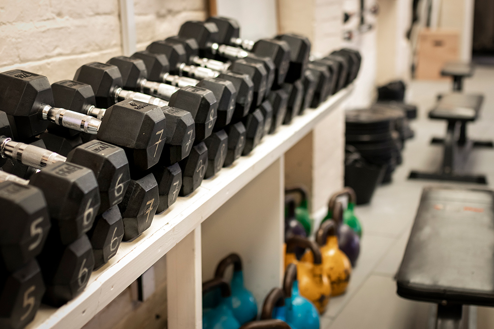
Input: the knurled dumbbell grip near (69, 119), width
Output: About 3cm.
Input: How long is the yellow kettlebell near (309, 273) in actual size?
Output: I'd put the yellow kettlebell near (309, 273) at 23cm.
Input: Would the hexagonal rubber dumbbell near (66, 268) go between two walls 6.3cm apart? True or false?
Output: False.
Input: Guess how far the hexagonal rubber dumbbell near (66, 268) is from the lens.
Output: 108cm or so.
